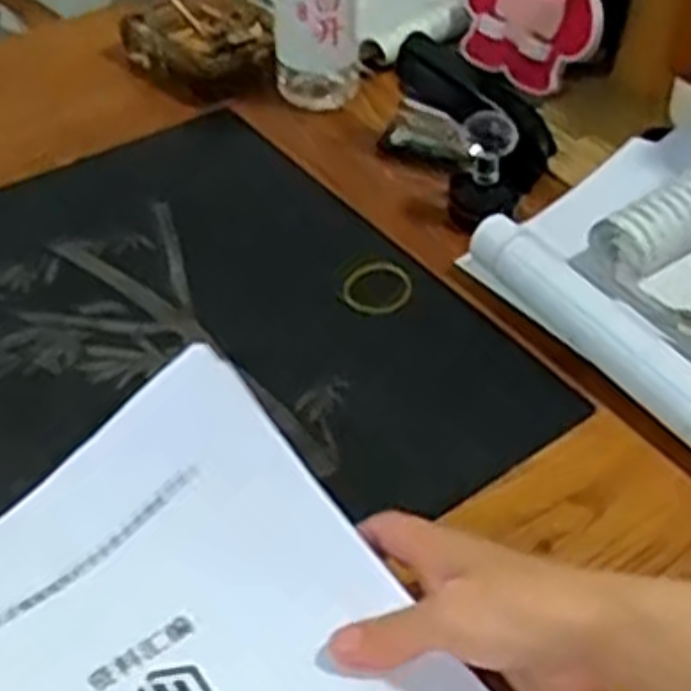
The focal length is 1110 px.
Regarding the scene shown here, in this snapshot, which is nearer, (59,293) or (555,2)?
(59,293)

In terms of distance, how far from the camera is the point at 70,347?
2.277 feet

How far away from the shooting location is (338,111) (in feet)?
2.868

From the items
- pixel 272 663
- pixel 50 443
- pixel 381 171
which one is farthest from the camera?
pixel 381 171

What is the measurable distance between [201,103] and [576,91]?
12.48 inches

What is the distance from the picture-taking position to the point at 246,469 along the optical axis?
1.734 ft

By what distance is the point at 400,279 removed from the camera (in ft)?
2.372

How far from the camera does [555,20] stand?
86.0 centimetres

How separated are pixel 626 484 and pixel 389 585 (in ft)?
0.573

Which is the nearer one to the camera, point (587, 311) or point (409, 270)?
point (587, 311)

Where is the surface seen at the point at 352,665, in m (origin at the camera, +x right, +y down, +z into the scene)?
(0.003, 0.132, 0.467)

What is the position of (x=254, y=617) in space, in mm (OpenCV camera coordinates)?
(-39, 118, 493)

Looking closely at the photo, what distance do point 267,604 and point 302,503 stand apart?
1.86 inches

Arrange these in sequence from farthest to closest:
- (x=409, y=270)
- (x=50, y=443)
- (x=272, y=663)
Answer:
(x=409, y=270) → (x=50, y=443) → (x=272, y=663)

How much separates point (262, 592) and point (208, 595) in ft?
0.080

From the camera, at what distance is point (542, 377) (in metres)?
0.662

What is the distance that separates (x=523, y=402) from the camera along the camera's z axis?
0.658 meters

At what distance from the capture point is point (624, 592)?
426 mm

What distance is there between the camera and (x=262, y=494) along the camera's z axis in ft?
1.712

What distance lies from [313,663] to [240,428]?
0.118 meters

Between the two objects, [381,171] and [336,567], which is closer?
[336,567]

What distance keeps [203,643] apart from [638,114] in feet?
1.914

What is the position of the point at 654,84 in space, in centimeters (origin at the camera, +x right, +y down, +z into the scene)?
(24.2, -20.5, 84.6)
